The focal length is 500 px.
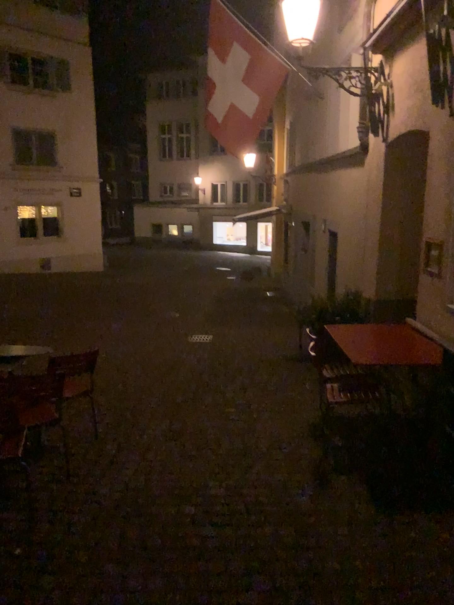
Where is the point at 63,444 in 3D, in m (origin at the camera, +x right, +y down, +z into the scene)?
(-1.24, 1.14, 3.84)

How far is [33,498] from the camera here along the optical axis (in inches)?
118

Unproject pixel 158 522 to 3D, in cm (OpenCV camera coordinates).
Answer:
(-37, 126, 279)

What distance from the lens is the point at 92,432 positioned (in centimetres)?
410

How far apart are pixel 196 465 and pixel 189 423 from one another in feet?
2.74

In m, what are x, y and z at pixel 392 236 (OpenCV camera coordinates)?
(1.62, -0.58, 4.89)

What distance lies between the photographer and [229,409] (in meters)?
4.64

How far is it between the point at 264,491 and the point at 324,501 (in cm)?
36

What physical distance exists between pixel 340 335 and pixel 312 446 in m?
1.08

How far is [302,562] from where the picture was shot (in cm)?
240

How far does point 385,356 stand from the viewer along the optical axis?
384 cm

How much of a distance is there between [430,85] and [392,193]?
1117 mm

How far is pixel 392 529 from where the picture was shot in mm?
2664

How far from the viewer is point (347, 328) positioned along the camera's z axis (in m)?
4.53

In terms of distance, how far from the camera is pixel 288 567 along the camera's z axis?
7.79 ft

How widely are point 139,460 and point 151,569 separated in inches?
48.4

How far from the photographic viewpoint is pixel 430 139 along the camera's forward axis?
4344mm
